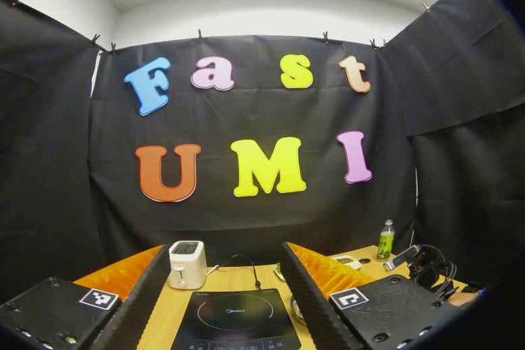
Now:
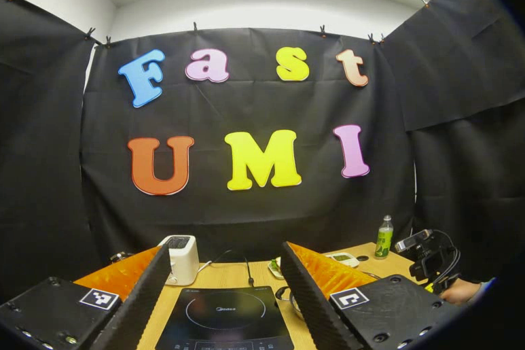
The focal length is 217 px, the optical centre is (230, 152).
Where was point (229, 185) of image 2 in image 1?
[236, 191]
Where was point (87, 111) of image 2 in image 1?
[94, 119]
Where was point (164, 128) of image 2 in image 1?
[171, 136]
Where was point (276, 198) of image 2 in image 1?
[282, 204]
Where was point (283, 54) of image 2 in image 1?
[287, 61]
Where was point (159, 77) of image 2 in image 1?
[165, 85]
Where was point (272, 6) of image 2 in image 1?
[274, 11]
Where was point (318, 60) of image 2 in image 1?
[322, 67]
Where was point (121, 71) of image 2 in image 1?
[127, 78]
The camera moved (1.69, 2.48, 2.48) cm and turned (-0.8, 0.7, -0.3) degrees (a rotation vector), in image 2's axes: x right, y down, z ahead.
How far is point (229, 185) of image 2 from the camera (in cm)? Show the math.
Match in image 1: (236, 191)
Lens distortion: too large to triangulate
Depth by eye ~ 95.8 cm
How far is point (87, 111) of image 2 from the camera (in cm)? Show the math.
Match in image 1: (94, 119)
Lens distortion: too large to triangulate
Depth by eye ~ 96.7 cm
